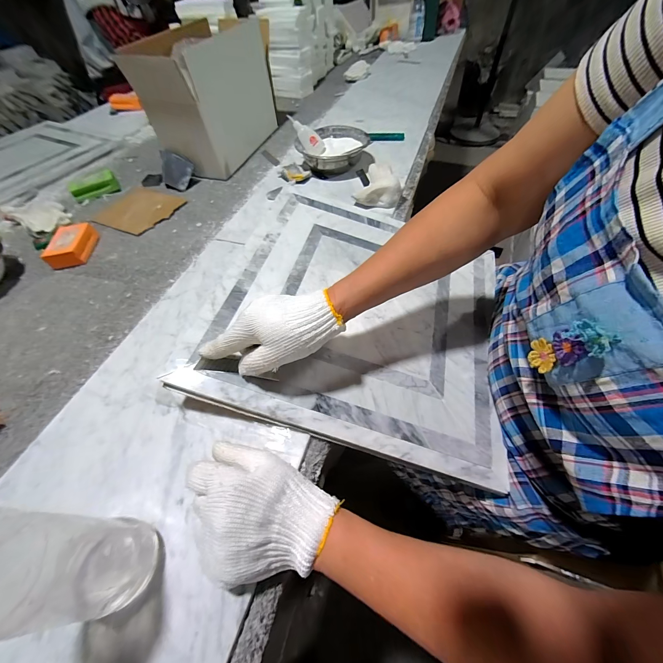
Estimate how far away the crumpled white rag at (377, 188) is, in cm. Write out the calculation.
Opposite edges: (353, 195), (401, 195)
Real span ~ 9.5 cm
Span in the image = 401 - 353 = 48 px
Focal length ~ 290 px
Depth = focal length * real span / span in the image = 290 * 9.5 / 48 = 57.4 cm
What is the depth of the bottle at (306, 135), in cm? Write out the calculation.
Opposite edges: (291, 116), (316, 155)
Real span ~ 10.6 cm
Span in the image = sqrt((316 - 291)**2 + (155 - 116)**2) = 46 px
Depth = focal length * real span / span in the image = 290 * 10.6 / 46 = 66.8 cm
